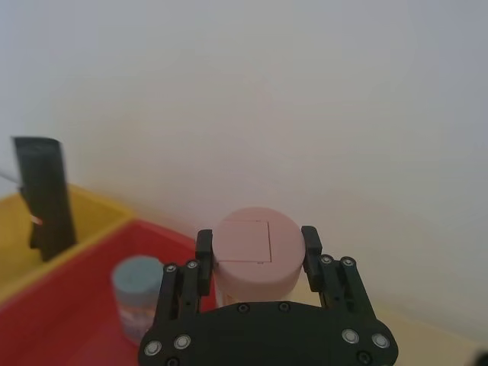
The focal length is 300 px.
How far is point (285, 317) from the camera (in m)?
0.109
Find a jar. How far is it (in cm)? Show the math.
Position in the image: (255, 260)
Edges: (214, 258), (304, 250)
Span in the image = sqrt((304 - 214)^2 + (258 - 250)^2) = 90 px
Actual span ≈ 4.7 cm
Depth = focal length * actual span / span in the image = 300 * 4.7 / 90 = 15.7 cm
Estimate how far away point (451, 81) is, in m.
0.206
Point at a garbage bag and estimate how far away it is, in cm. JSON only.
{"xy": [46, 194], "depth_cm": 34.8}
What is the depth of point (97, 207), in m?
0.428
